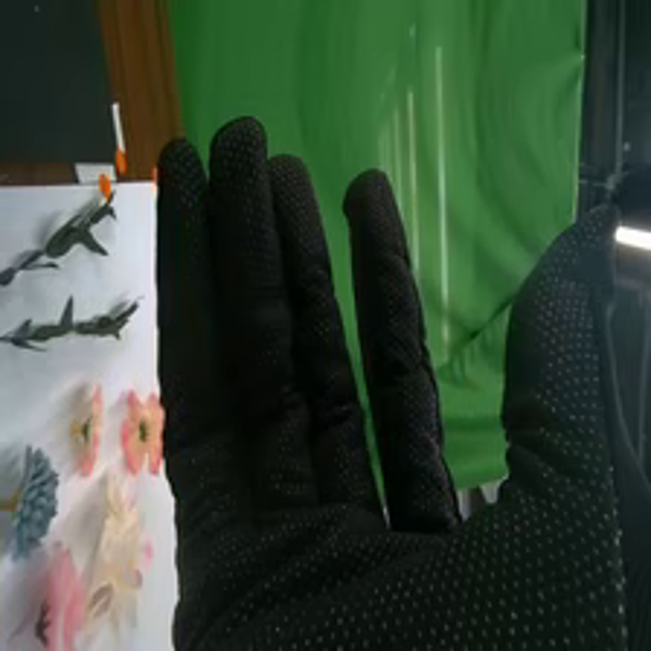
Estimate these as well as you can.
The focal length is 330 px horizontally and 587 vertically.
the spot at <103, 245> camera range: 28cm
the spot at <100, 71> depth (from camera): 30cm
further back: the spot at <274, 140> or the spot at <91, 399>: The spot at <274, 140>
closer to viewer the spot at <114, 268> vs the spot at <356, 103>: The spot at <114, 268>
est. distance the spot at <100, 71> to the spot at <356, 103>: 32cm
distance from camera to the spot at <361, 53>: 48cm
